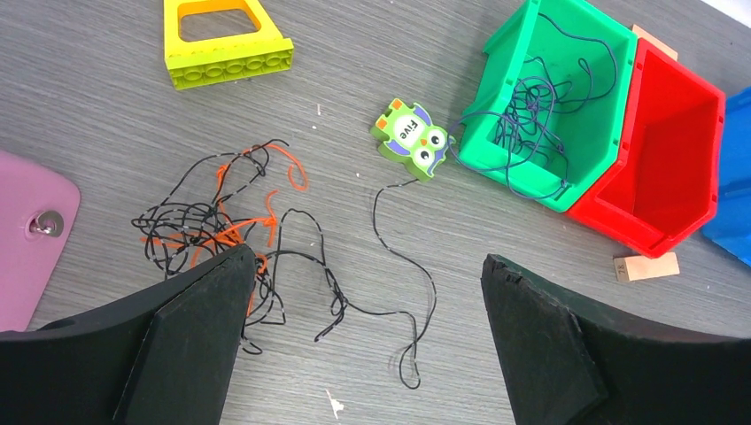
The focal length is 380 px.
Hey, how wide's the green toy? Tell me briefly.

Probably around 6.7 cm.

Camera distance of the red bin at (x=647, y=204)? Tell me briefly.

Depth: 41.0 cm.

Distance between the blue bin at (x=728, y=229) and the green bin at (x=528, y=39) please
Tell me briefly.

approx 32.0 cm

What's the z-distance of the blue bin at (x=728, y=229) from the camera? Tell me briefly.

Roughly 41.5 cm from the viewpoint.

